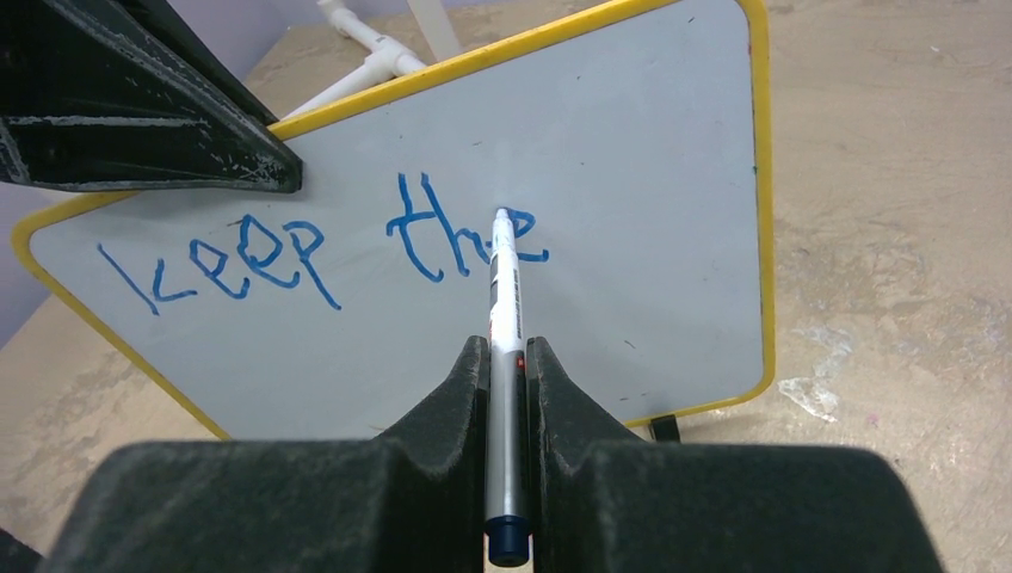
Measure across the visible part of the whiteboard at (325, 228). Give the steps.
True size ≈ 30.6 cm
Edges: (16, 246), (770, 203)
Apparent size = √((770 − 16)² + (246 − 203)²) = 755 px
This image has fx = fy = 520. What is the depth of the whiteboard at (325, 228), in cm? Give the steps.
Depth = focal length × true size / apparent size = 520 × 30.6 / 755 = 21.1 cm
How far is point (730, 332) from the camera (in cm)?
24.7
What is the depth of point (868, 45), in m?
0.421
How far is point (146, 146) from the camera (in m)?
0.171
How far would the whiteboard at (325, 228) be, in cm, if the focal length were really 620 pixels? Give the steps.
Depth = focal length × true size / apparent size = 620 × 30.6 / 755 = 25.1 cm
